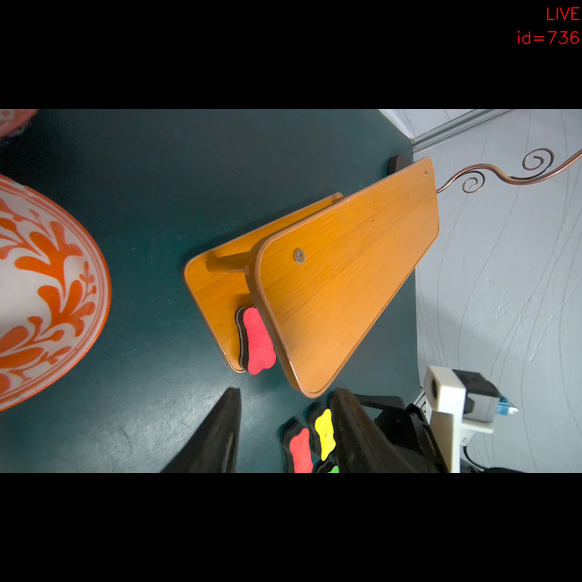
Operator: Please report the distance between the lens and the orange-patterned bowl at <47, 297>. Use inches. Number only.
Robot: 5.4
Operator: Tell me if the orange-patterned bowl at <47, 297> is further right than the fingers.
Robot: no
